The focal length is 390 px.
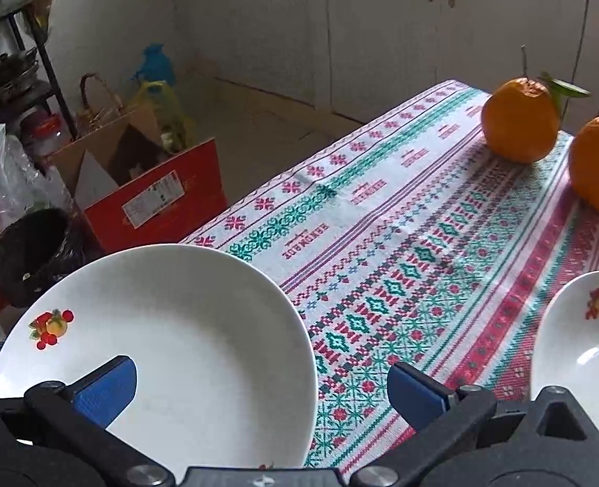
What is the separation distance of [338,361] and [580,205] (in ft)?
0.899

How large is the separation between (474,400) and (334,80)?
130.3cm

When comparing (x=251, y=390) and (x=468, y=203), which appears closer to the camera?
(x=251, y=390)

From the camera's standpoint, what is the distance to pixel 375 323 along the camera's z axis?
22.4 centimetres

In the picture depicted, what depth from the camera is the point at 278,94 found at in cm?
146.4

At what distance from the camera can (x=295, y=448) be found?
0.484 feet

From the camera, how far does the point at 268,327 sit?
0.194 meters

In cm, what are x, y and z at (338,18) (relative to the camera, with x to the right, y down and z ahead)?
(13.2, -69.8, 106.7)

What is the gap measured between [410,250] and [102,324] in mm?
207

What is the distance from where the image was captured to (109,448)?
0.058 m

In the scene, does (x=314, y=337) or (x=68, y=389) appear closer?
(x=68, y=389)

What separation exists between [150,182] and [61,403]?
703 mm

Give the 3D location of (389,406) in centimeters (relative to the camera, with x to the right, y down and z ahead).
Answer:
(4.8, 8.3, 18.6)

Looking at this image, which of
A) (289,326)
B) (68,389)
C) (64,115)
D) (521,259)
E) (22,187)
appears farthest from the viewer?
(64,115)

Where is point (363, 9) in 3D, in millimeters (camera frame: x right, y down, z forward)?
(200, -688, 991)

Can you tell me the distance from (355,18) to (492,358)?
1.113 meters

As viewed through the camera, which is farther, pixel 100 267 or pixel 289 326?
pixel 100 267

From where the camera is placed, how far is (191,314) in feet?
0.715

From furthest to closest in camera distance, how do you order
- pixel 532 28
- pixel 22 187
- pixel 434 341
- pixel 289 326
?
pixel 22 187 → pixel 532 28 → pixel 434 341 → pixel 289 326

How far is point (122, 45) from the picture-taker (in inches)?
55.45

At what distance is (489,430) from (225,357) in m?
0.152

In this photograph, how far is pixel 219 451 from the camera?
168mm

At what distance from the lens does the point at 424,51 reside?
0.960 meters
